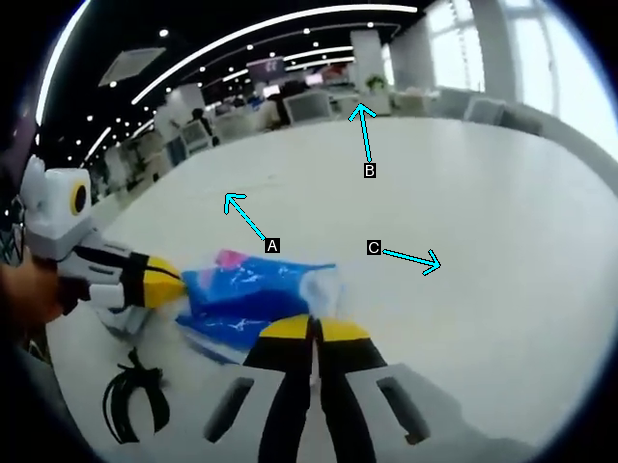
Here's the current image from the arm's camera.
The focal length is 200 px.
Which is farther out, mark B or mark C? Mark B
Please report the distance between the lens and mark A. Approx. 37.7 centimetres
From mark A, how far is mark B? Approx. 269.6 centimetres
